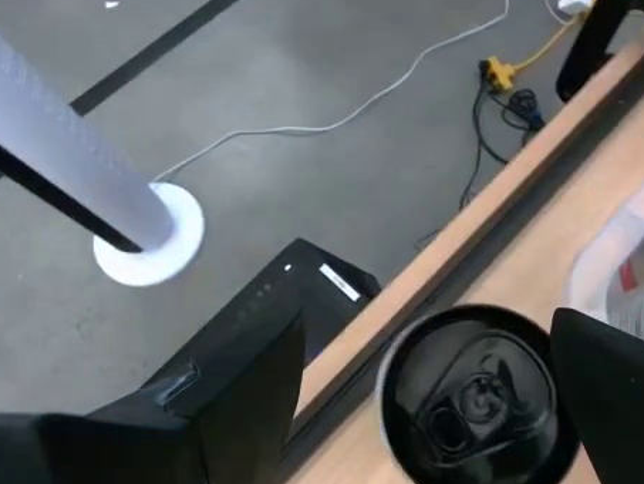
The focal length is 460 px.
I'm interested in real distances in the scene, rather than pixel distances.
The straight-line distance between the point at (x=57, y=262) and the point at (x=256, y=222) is 0.52 m.
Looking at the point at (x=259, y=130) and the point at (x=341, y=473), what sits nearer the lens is the point at (x=341, y=473).
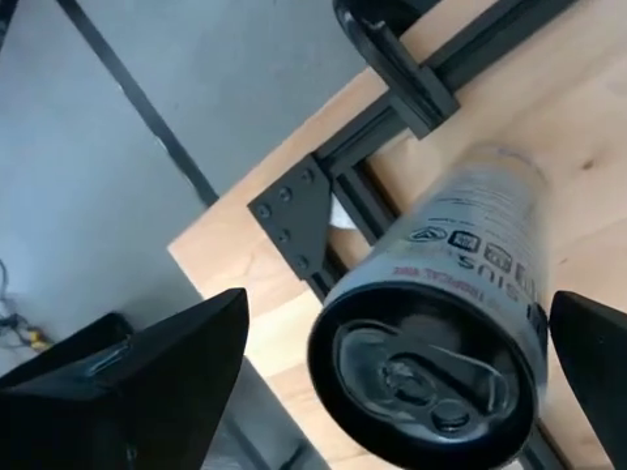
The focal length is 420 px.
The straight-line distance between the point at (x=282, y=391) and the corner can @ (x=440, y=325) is 0.30 m.
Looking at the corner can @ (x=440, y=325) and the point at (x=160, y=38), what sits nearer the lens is the corner can @ (x=440, y=325).
